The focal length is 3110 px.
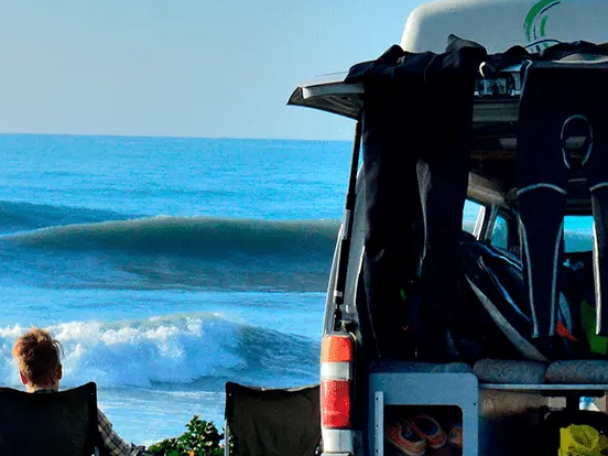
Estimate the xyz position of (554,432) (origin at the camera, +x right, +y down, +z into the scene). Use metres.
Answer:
(0.91, 0.74, 11.29)

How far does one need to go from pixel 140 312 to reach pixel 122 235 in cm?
1934

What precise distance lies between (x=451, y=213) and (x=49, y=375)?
5040mm

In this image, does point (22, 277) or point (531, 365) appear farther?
point (22, 277)

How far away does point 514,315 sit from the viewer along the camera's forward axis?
9873 millimetres

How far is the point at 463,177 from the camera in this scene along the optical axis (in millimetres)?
9760

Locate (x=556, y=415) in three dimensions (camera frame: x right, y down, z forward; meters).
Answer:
(0.93, 0.69, 11.42)

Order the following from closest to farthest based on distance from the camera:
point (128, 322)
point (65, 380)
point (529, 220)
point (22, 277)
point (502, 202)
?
point (529, 220), point (502, 202), point (65, 380), point (128, 322), point (22, 277)

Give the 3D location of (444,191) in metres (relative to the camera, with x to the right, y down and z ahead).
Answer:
(0.44, -0.12, 9.71)

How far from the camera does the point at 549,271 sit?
9.34m

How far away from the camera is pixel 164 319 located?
45374 mm

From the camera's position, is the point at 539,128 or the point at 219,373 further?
the point at 219,373

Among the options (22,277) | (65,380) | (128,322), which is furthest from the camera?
(22,277)

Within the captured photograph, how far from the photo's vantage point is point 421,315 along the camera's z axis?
9926 mm

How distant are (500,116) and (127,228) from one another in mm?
62737

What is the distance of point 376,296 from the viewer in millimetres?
9884

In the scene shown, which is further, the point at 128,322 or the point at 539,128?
the point at 128,322

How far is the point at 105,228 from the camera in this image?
72.4 meters

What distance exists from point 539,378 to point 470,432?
0.27m

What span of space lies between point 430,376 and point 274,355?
34.1m

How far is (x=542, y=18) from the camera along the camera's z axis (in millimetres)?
11803

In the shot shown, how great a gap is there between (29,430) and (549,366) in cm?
406

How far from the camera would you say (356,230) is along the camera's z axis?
32.7ft
